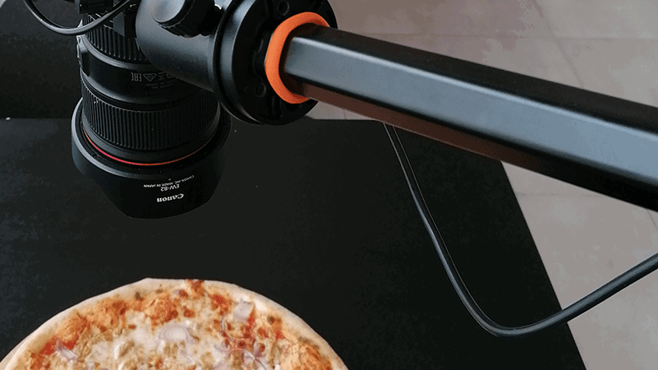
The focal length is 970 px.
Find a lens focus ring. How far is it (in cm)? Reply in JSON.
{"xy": [149, 127], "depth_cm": 56.3}
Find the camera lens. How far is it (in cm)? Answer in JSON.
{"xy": [144, 128], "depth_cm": 56.3}
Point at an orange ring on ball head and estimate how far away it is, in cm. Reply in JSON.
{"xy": [278, 52], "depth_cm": 40.1}
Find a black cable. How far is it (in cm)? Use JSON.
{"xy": [84, 25], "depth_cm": 52.8}
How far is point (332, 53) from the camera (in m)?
0.389
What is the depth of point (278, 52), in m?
0.400
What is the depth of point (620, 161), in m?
0.338
